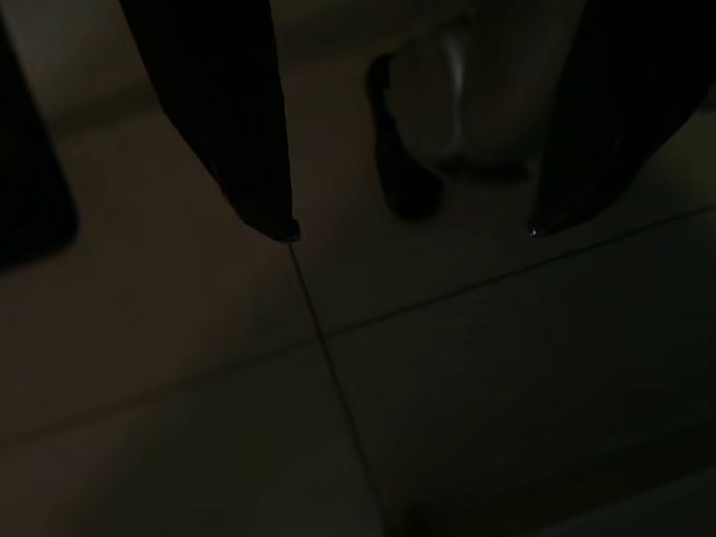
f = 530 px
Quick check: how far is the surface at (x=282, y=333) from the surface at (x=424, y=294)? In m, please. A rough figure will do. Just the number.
0.17

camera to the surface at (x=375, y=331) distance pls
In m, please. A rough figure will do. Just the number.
0.62

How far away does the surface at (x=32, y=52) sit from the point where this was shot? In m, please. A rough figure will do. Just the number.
0.60

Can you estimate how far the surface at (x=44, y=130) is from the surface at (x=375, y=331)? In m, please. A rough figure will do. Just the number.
0.44

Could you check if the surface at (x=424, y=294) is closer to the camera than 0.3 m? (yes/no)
No.

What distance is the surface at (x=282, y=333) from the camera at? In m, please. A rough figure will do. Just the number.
0.62

